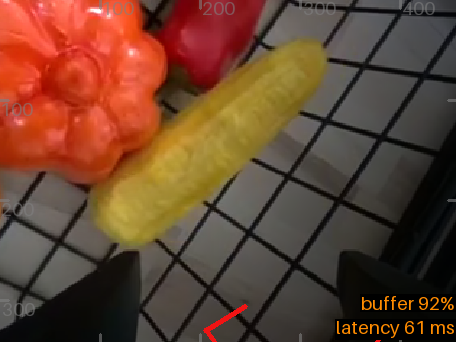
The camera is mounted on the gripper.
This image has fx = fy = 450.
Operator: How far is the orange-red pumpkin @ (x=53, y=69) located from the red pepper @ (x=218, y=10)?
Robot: 78 mm.
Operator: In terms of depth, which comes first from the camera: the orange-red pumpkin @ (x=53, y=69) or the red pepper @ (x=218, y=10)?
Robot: The orange-red pumpkin.
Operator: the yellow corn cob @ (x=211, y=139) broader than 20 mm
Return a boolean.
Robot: True
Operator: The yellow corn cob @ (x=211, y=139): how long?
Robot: 120 mm.
